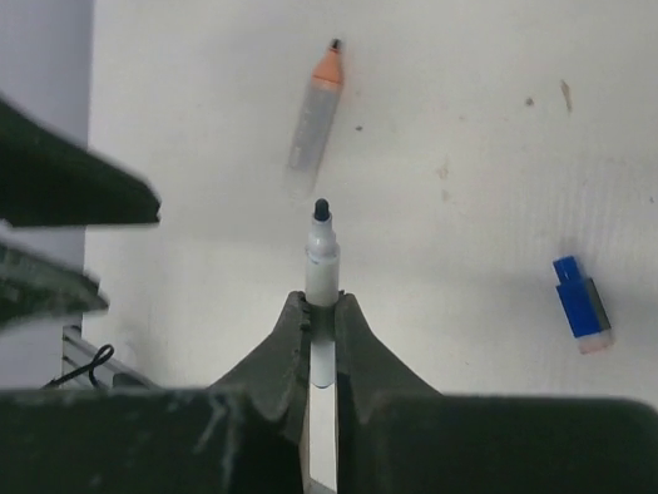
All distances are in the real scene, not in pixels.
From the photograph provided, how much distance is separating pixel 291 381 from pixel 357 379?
11 millimetres

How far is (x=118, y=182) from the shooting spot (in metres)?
0.15

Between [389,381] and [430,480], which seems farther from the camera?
[389,381]

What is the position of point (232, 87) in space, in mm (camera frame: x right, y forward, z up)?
(-79, 400, 131)

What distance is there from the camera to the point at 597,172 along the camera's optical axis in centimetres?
20.3

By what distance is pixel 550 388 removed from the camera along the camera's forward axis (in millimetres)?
215

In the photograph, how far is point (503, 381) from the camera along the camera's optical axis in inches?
9.09

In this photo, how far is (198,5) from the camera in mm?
443

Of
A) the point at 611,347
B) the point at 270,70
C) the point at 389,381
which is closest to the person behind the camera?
the point at 389,381

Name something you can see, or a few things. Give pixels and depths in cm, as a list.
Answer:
- white pen (323, 251): 11.7 cm

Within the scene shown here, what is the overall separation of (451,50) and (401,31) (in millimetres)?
38

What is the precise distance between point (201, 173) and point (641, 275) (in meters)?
0.35

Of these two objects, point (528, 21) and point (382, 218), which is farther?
point (382, 218)

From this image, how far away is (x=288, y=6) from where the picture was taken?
350 millimetres

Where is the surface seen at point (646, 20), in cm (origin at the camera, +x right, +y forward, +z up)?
(12.6, 19.1, 9.0)

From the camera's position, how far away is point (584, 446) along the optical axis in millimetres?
32

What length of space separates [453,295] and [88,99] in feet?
2.19

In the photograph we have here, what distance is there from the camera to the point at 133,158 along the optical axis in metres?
0.54
